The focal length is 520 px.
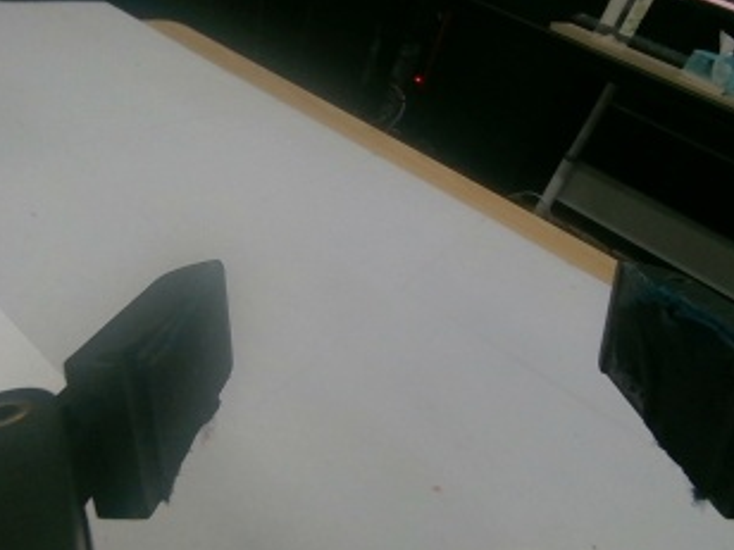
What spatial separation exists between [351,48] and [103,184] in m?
1.636

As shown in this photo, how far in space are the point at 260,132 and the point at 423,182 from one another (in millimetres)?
151

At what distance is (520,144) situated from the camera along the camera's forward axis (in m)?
1.774

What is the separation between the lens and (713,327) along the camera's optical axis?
0.071 metres

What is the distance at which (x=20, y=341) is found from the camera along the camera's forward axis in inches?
8.94

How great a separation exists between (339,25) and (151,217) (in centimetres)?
161.0

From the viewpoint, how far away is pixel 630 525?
0.240 metres

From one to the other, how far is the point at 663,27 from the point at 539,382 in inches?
57.84

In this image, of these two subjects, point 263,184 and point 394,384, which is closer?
point 394,384

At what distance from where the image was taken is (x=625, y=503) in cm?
24.9

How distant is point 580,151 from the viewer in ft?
5.391

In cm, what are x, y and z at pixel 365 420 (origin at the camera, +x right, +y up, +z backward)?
(0.0, -6.9, -24.6)

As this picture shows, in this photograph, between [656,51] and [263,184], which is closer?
[263,184]

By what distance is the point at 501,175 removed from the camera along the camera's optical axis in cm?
185.9

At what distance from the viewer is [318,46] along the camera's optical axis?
1.721m

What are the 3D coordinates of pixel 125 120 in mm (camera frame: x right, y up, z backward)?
(-189, 121, -408)

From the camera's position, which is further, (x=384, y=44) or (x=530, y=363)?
(x=384, y=44)

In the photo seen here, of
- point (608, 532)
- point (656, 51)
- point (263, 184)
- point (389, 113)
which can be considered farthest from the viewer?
point (389, 113)

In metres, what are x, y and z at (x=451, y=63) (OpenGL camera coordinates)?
(0.301, 0.753, -1.831)

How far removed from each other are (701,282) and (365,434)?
5.645ft

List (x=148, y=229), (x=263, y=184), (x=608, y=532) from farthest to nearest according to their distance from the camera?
(x=263, y=184) → (x=148, y=229) → (x=608, y=532)

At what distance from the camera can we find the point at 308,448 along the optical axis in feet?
0.738

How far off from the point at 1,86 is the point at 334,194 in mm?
264
